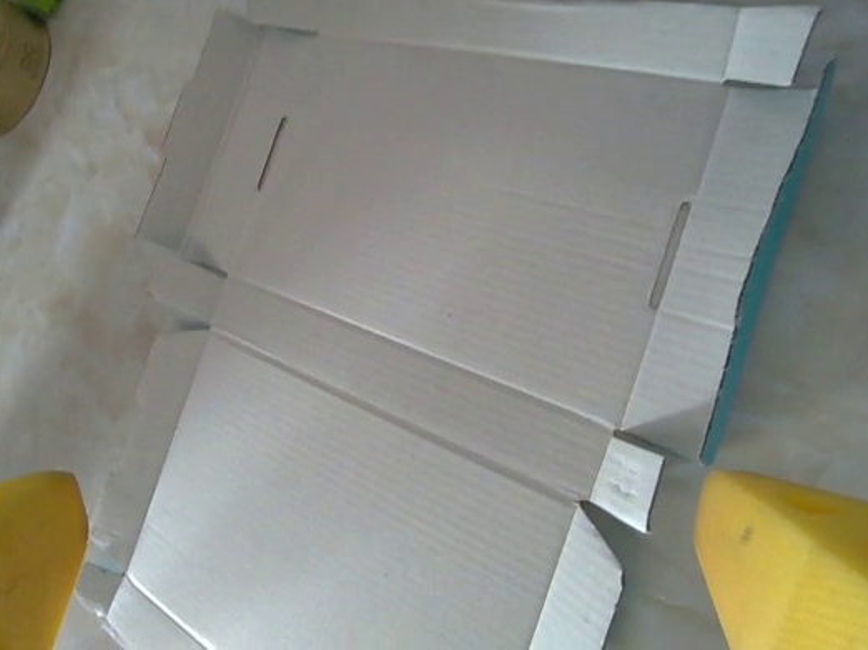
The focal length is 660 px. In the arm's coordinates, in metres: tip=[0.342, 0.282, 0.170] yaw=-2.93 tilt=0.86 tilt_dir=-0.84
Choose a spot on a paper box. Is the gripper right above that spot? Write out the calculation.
Paper box: pixel (478, 213)
Spot straight below the gripper: (610, 465)
Offset right in the image ≈ -0.044 m
Offset up in the image ≈ 0.099 m
Image right, in the arm's axes = (cos(yaw), sin(yaw)) = (cos(-2.93), sin(-2.93)) = (-0.978, -0.210)
Image up, in the arm's axes = (-sin(yaw), cos(yaw)) = (0.210, -0.978)
Move = offset right * image right + offset up * image up = -0.044 * (-0.978, -0.210) + 0.099 * (0.210, -0.978) = (0.064, -0.088) m
New position = tip + move = (0.342, 0.282) + (0.064, -0.088) = (0.406, 0.194) m
Length of the move = sqrt(0.064^2 + (-0.088)^2) = 0.109 m
Lined up (within 0.02 m)? 0.109 >= 0.02, so no
